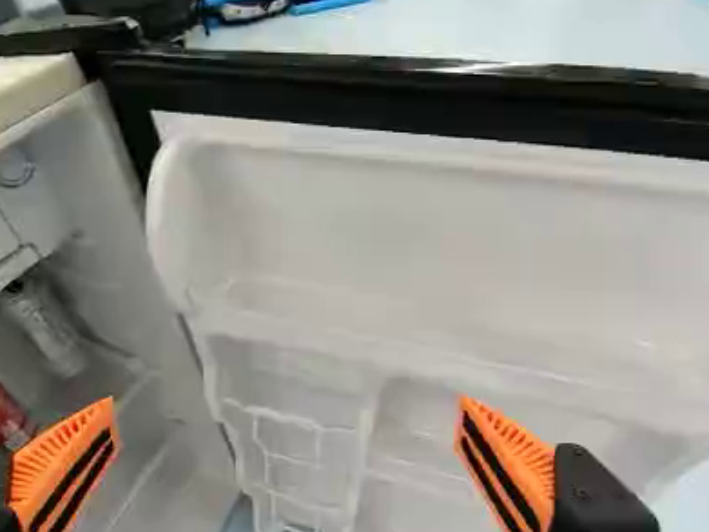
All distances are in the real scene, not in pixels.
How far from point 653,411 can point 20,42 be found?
431 millimetres

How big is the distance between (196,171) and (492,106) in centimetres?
17.5

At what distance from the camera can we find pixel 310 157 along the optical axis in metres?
0.268

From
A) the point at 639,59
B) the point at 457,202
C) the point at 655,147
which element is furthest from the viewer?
the point at 639,59

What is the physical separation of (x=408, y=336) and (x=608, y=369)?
4.87 inches

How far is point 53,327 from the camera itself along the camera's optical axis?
468mm

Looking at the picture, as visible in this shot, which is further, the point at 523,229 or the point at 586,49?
the point at 586,49

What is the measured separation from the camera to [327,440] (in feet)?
1.373

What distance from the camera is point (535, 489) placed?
0.422ft

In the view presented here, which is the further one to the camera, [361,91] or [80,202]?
[80,202]

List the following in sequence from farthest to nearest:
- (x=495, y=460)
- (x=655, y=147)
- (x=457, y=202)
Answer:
(x=457, y=202) > (x=655, y=147) > (x=495, y=460)

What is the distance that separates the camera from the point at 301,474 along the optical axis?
0.480 m

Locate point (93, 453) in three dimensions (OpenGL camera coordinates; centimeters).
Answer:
(-9.7, -7.0, -14.3)

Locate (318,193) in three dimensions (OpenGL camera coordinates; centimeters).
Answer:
(-2.4, 4.6, -28.4)

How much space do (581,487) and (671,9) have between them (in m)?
3.785

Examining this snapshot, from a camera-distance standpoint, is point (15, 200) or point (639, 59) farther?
point (639, 59)

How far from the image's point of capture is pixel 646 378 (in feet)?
0.945

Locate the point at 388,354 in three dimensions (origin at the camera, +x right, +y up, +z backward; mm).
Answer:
(23, -63, -311)

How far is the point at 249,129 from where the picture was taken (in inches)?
10.24

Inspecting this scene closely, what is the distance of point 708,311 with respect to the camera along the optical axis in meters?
0.275

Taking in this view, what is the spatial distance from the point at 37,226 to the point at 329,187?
0.868 ft

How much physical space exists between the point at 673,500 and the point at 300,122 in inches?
41.31

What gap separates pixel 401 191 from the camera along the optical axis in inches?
10.70
